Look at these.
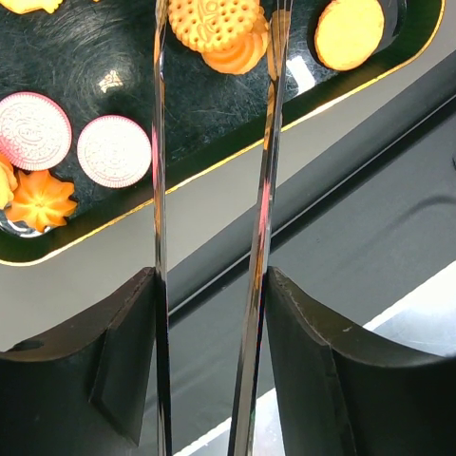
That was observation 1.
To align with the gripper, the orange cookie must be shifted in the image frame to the left.
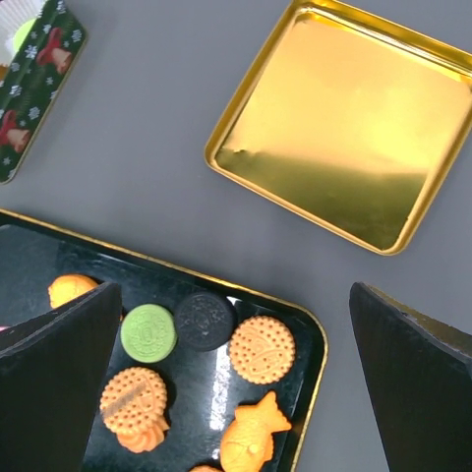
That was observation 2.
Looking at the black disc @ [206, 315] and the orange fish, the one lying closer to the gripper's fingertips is the black disc.
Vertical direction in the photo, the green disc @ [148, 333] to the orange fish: down.
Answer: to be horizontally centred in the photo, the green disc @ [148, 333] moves right.
